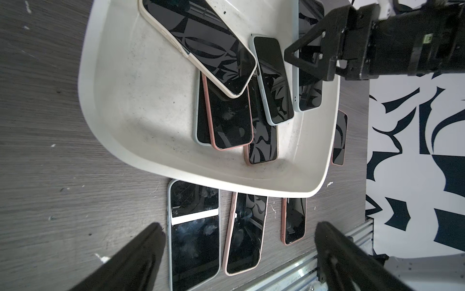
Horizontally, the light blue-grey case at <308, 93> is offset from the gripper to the right.
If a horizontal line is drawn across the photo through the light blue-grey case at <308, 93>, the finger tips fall below it.
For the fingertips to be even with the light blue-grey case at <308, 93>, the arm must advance 0.193 m.
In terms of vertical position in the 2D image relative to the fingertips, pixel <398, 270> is further down.
